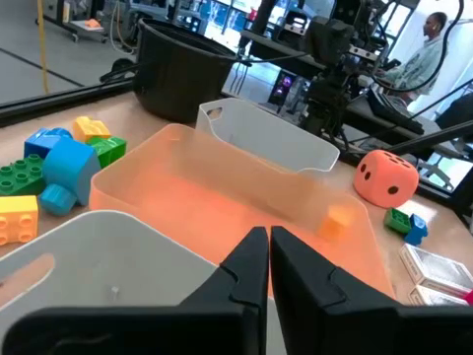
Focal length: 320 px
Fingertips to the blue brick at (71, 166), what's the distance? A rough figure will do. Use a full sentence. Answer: The gap between the jaw tips and the blue brick at (71, 166) is about 218 mm.
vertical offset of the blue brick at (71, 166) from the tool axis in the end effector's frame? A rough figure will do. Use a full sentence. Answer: For the arm to point straight at the blue brick at (71, 166), its up/down shift in the gripper frame is 24 mm down.
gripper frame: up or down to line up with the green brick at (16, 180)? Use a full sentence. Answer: In the gripper's frame, pointing straight at the green brick at (16, 180) requires the gripper to move down.
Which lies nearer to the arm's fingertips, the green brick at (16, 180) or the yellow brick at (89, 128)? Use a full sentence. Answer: Between the green brick at (16, 180) and the yellow brick at (89, 128), my fingertips are closest to the green brick.
